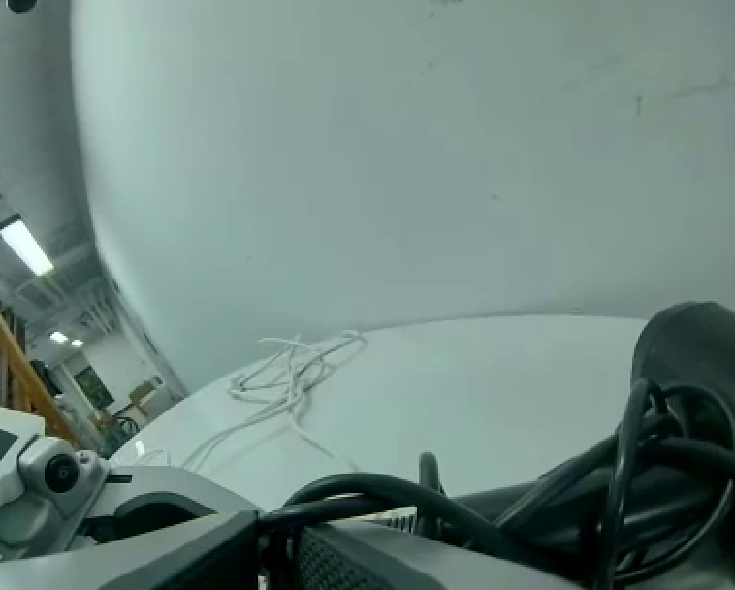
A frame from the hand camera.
Question: is the point at [388, 167] further away than 0.2 m from cam
Answer: Yep.

Question: Relative to the camera, is the point at [161, 280] nearer than the point at [516, 303]?
Answer: Nope.

Question: Which is farther from the spot the photo was taken from, the point at [74, 327] or the point at [49, 189]?
Answer: point at [74, 327]

Question: Would you say the point at [101, 361] is behind the point at [293, 107], depth-wise, from the camera's view?
Answer: Yep.

Question: Please determine how far apart the point at [161, 280] and the point at [49, 189] are. Measure in m. No need to be exact.
Answer: 1.7

Question: How far is it from the point at [388, 167] over to the point at [101, 361]? Measure in m. No need to be exact.
Answer: 4.2

Question: What's the spatial distance between the point at [293, 107] and the point at [74, 327]? Measure in m. No need to be exact.
Answer: 4.1

